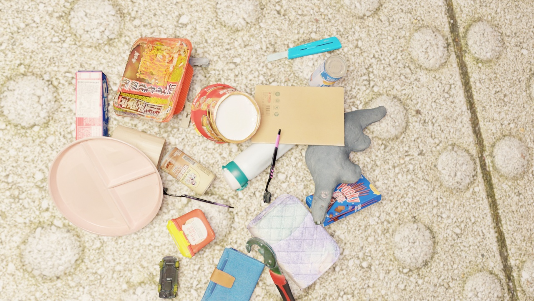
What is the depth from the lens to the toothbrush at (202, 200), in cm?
87.7
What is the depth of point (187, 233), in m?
0.80
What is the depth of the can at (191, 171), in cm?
85.7
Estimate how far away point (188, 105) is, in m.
0.87
